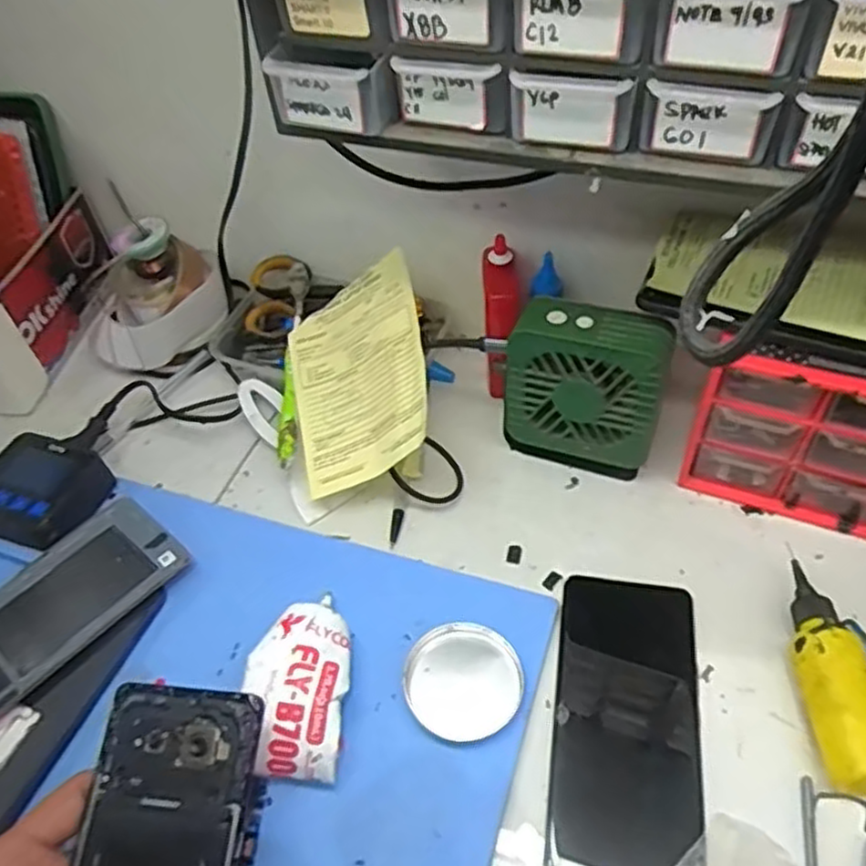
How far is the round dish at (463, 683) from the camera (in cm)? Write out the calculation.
Opposite edges: (463, 622), (463, 744)
True size ≈ 6.7 cm
Apparent size = 744 - 622 = 122 px
Focal length ≈ 730 px
Depth = focal length × true size / apparent size = 730 × 6.7 / 122 = 40.1 cm
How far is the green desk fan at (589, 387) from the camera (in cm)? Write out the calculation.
Opposite edges: (599, 306), (564, 462)
True size ≈ 10.3 cm
Apparent size = √((599 - 564)² + (462 - 306)²) = 160 px
Depth = focal length × true size / apparent size = 730 × 10.3 / 160 = 47.0 cm
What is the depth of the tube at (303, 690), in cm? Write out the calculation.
Opposite edges: (326, 594), (303, 781)
True size ≈ 10.0 cm
Apparent size = √((326 - 303)² + (781 - 594)²) = 188 px
Depth = focal length × true size / apparent size = 730 × 10.0 / 188 = 38.8 cm
